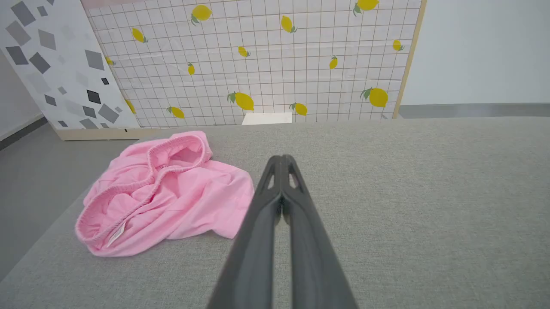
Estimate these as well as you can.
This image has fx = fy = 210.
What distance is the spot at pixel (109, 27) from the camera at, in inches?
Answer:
The spot at pixel (109, 27) sits about 31.2 inches away.
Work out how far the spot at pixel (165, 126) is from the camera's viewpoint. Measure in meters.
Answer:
1.055 meters, roughly.
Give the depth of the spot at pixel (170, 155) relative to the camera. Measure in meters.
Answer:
I'd estimate 0.319 meters.
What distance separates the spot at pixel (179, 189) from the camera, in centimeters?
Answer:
26.6 centimeters or so.
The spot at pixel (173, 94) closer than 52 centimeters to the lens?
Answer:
no
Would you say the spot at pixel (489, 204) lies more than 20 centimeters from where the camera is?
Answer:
yes
